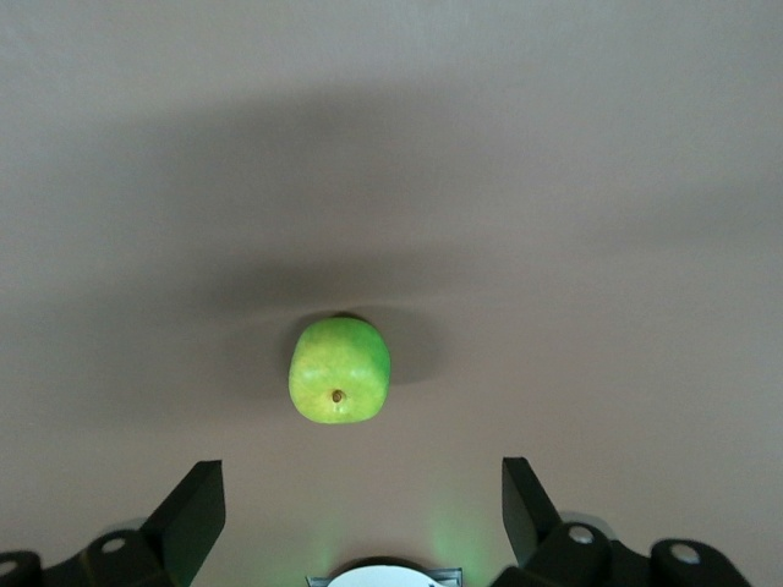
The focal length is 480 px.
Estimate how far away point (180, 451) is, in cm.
46.5
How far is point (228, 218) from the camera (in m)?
0.35
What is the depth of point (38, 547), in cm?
54.0
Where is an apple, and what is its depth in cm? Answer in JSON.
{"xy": [340, 371], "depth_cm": 33.8}
